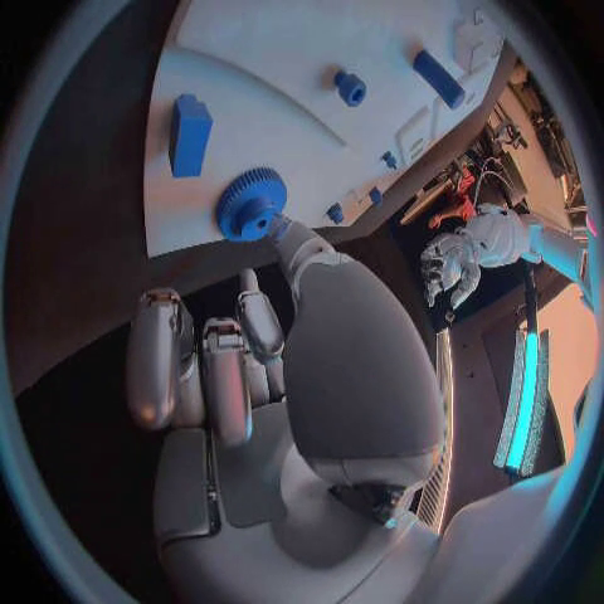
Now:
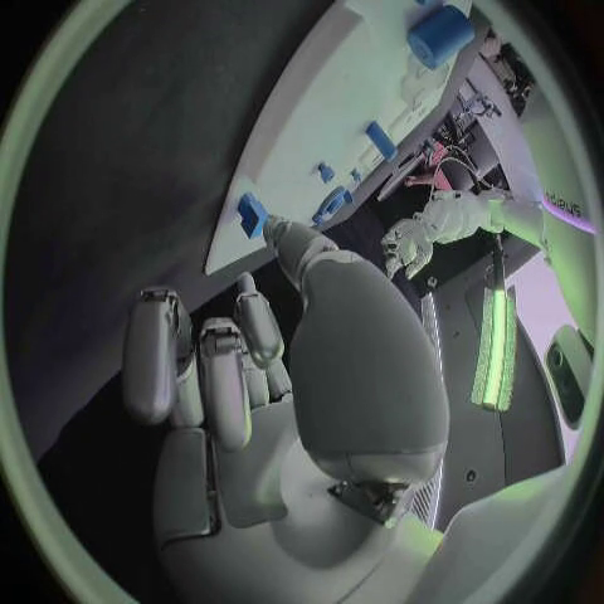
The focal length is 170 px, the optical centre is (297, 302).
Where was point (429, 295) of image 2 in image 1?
[446, 330]
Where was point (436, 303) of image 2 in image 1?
[451, 340]
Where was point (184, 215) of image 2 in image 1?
[81, 138]
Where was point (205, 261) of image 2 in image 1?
[145, 238]
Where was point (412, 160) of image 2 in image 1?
[438, 185]
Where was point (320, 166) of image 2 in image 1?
[339, 80]
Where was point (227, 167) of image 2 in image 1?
[147, 45]
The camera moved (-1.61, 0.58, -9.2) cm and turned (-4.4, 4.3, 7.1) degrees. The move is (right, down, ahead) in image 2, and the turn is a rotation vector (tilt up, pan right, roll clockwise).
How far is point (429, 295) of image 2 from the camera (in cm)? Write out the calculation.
Match in image 1: (446, 330)
Lens distortion: too large to triangulate
Depth by eye ≈ 240.0 cm
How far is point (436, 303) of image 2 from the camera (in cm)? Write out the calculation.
Match in image 1: (451, 340)
Lens distortion: too large to triangulate
Depth by eye ≈ 214.0 cm
